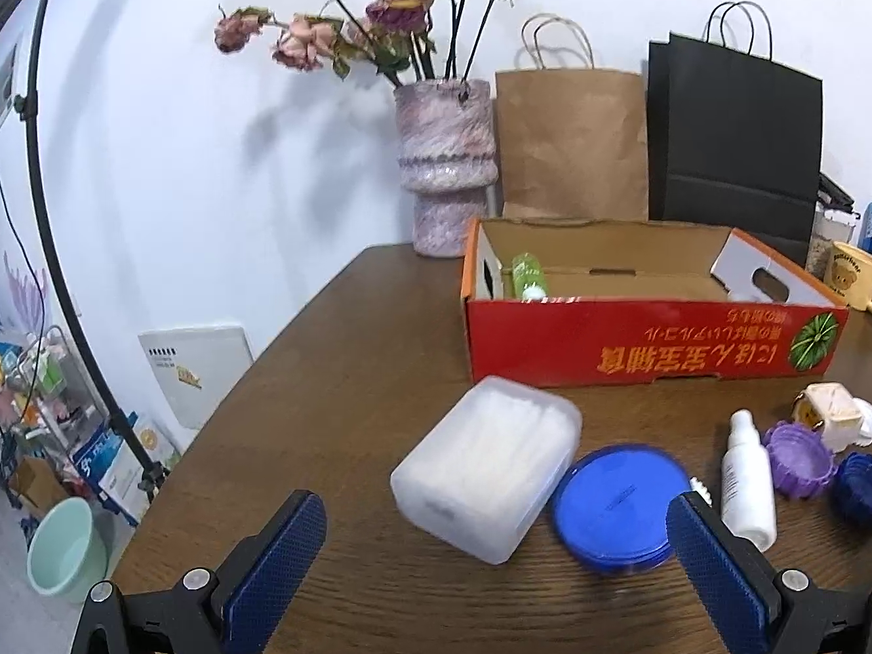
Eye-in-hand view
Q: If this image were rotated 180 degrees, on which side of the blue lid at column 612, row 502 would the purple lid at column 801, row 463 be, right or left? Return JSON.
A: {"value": "left"}
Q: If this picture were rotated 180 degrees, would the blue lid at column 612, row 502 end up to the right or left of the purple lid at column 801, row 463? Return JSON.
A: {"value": "right"}
